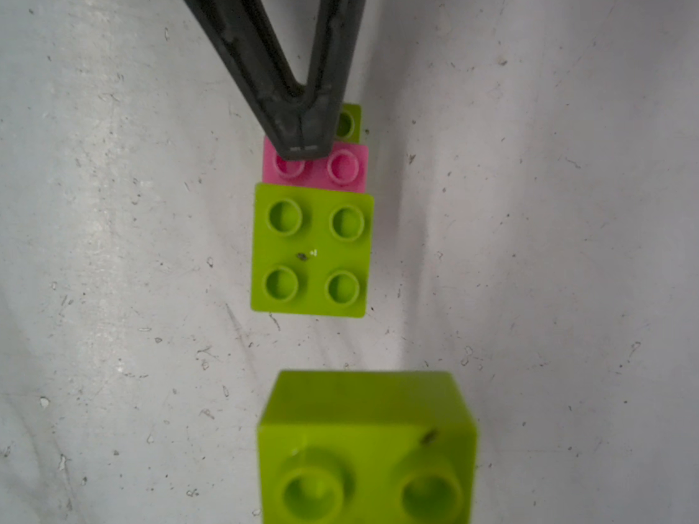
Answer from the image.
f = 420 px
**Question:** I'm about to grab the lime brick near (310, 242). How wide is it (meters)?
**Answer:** I'd put it at 0.032 m.

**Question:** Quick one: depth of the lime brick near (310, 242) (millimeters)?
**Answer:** It's roughly 117 mm from the lens.

